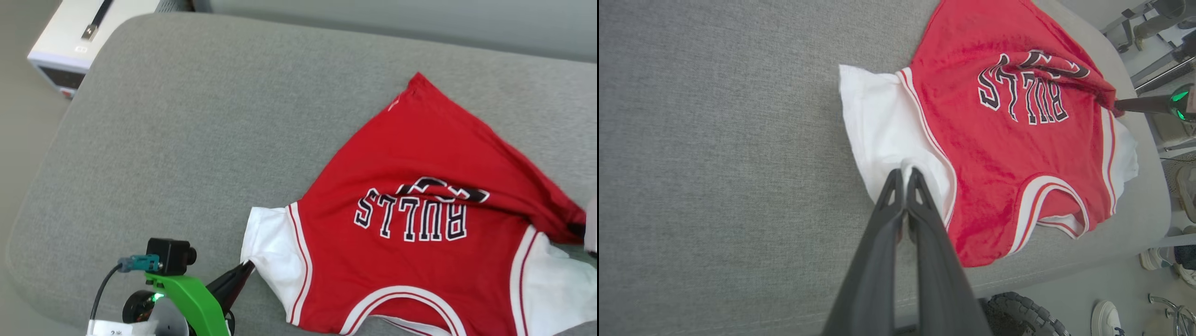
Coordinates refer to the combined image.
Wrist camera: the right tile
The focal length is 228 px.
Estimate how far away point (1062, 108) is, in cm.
28.8
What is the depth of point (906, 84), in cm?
18.6
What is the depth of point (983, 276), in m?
0.206
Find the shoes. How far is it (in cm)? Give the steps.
Position in the image: (1105, 319)
Edge pixels: (1090, 318), (1119, 318)
Size in pixels = 1119 - 1090 = 29 px
Physical size ~ 9.5 cm
Depth = focal length * physical size / size in pixels = 228 * 9.5 / 29 = 74.7 cm
